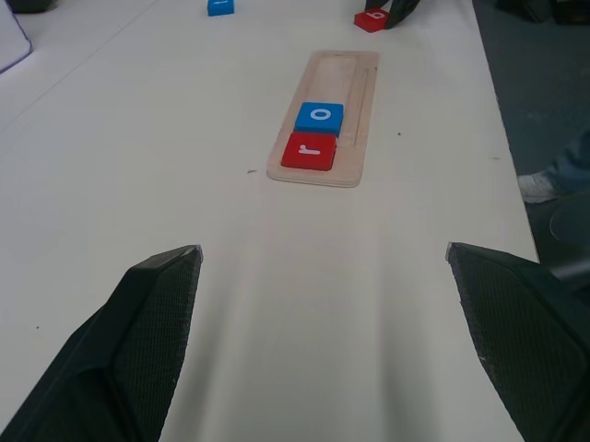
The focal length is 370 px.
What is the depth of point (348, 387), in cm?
16.9
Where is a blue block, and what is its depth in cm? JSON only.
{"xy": [318, 117], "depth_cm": 29.2}
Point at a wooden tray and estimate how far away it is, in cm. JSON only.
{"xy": [338, 75], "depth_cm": 34.2}
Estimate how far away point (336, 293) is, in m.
0.201
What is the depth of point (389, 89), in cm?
32.1
